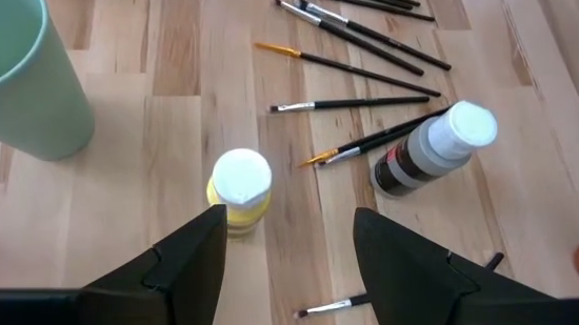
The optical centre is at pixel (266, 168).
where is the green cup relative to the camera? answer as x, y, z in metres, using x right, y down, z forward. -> -0.122, -0.037, 0.157
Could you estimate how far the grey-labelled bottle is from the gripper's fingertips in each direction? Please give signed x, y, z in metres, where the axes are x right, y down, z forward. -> 0.089, -0.032, 0.083
